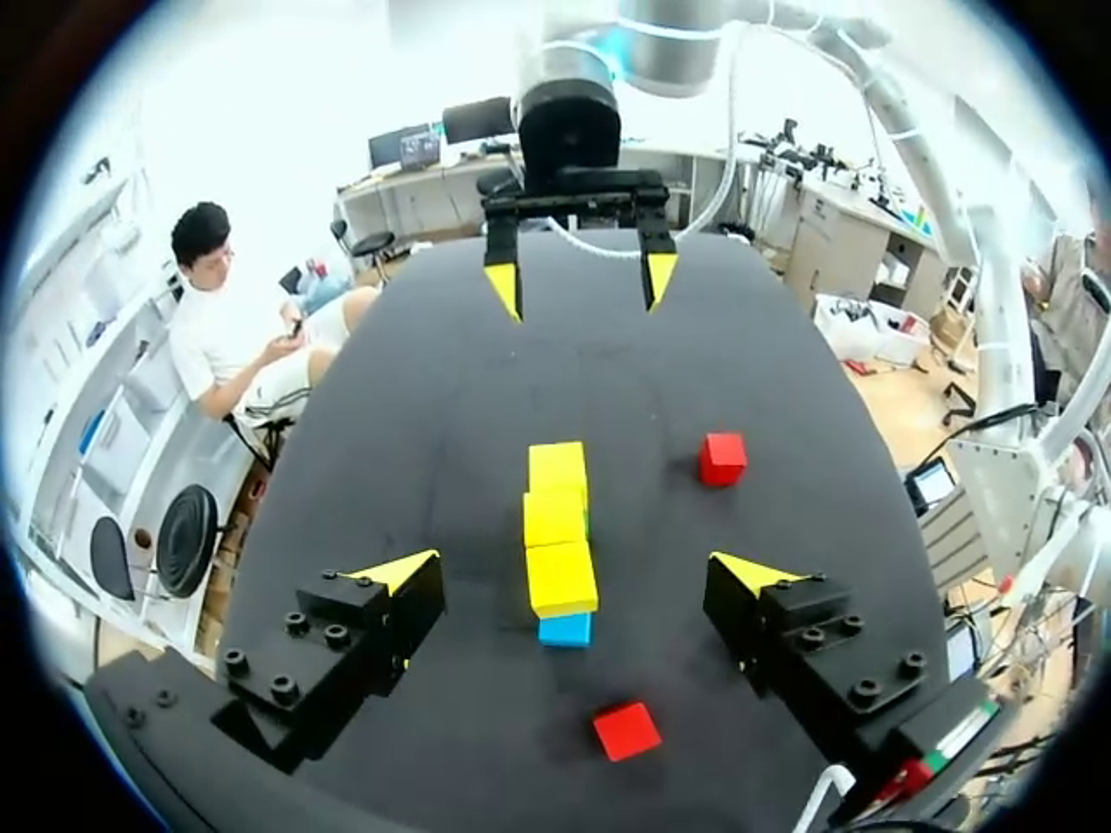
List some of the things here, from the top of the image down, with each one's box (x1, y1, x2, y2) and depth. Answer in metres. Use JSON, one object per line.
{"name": "computer monitor", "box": [368, 123, 431, 170], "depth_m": 2.058}
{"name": "computer monitor", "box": [401, 130, 441, 170], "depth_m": 1.870}
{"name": "black office chair", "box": [330, 219, 396, 285], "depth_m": 1.850}
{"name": "white storage bin", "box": [814, 293, 880, 361], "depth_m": 1.418}
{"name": "red cube", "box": [700, 434, 746, 488], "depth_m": 0.269}
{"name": "yellow cube", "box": [529, 441, 588, 510], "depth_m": 0.202}
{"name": "yellow cube", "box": [523, 491, 587, 548], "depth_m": 0.182}
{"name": "yellow cube", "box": [526, 541, 599, 618], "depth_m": 0.160}
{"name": "blue cube", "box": [538, 613, 594, 647], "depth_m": 0.194}

